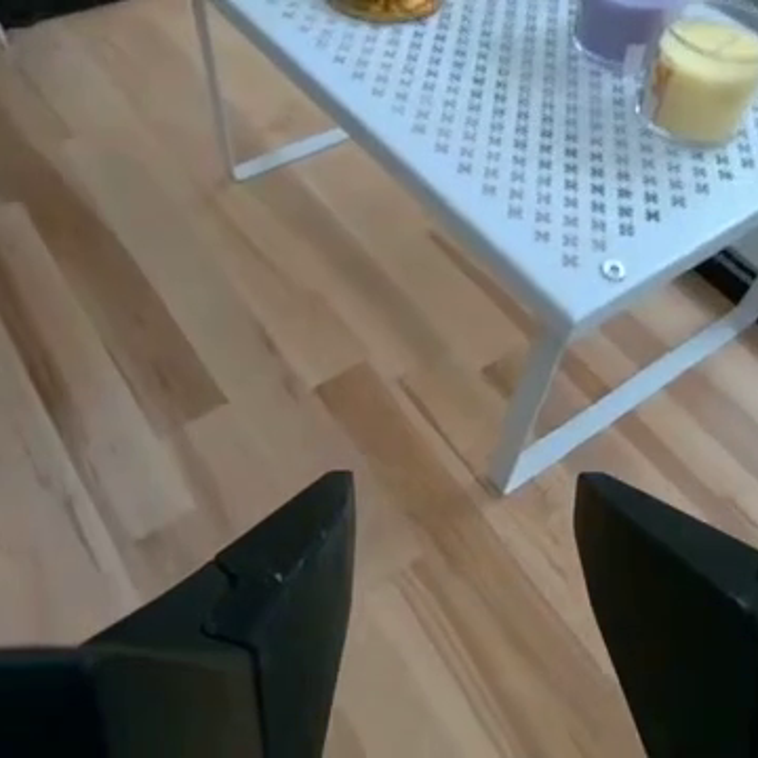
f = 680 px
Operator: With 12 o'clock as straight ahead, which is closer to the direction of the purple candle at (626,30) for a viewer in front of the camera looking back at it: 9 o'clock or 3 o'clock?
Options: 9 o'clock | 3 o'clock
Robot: 9 o'clock
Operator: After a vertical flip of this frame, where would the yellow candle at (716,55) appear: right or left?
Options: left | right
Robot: right
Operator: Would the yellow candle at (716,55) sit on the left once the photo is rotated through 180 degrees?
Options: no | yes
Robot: yes
